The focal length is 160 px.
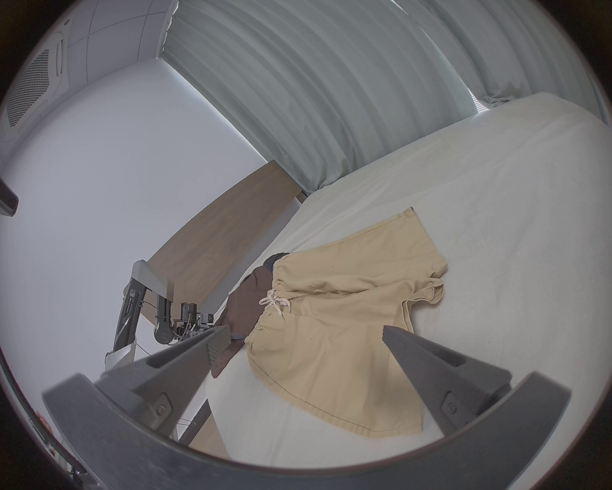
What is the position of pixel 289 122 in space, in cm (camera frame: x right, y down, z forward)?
(-11.4, -94.2, 108.5)

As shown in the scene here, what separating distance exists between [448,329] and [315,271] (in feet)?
1.105

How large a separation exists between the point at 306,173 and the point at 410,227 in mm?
1211

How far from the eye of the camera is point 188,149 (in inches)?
39.51

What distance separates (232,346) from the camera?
0.444 metres

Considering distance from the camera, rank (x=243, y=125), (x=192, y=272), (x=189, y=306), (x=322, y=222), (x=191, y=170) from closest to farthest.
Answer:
1. (x=189, y=306)
2. (x=322, y=222)
3. (x=192, y=272)
4. (x=191, y=170)
5. (x=243, y=125)

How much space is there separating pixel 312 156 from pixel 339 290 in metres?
1.226

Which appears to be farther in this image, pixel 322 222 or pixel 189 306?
pixel 322 222

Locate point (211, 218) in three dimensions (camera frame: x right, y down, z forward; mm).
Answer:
(-614, -175, 999)

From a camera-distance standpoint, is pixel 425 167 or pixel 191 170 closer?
pixel 425 167

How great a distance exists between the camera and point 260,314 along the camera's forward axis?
1.606 ft

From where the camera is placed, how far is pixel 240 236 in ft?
3.571

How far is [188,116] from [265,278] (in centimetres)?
156.4

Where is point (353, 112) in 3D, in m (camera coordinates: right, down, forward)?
(0.313, -0.850, 0.861)

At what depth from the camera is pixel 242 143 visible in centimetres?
130.5

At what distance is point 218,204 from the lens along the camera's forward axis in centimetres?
104.6

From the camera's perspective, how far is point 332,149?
1.112 metres

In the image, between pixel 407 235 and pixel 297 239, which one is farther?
pixel 297 239

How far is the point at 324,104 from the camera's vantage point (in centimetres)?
91.3

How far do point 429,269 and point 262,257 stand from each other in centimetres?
87.8

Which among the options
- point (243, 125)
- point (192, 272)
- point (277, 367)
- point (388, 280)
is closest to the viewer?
point (388, 280)

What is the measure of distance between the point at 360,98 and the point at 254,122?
2.911ft

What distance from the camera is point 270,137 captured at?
49.24 inches
